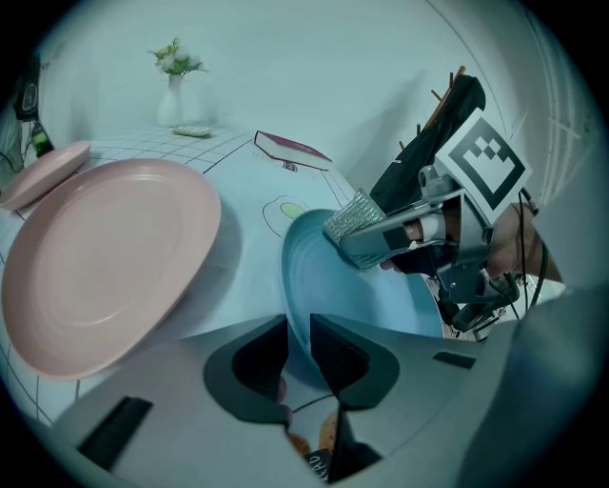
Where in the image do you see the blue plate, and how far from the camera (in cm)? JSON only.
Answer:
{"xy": [381, 295], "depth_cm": 17.3}

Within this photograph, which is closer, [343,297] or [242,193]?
[343,297]

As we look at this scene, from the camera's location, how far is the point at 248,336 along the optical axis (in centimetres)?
6.4

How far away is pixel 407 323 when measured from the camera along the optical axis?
0.510ft

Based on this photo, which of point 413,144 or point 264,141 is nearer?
point 264,141

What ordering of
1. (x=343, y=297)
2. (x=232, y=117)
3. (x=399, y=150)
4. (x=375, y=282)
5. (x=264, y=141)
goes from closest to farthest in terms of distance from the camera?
1. (x=343, y=297)
2. (x=375, y=282)
3. (x=264, y=141)
4. (x=232, y=117)
5. (x=399, y=150)

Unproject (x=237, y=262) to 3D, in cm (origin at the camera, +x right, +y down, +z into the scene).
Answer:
(-6.0, 1.7, 13.0)

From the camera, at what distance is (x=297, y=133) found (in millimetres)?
658

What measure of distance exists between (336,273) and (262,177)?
23.6cm

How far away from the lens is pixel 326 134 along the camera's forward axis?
0.667 m

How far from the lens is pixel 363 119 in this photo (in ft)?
1.969

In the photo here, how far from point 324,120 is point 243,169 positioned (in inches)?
25.48

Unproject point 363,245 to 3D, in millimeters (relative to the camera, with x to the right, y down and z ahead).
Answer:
(66, 1, 142)

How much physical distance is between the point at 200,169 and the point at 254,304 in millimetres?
255

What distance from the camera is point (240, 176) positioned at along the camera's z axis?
244mm

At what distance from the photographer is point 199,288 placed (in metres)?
0.099

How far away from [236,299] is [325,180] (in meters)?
0.451

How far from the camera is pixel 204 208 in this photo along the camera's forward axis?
0.127m
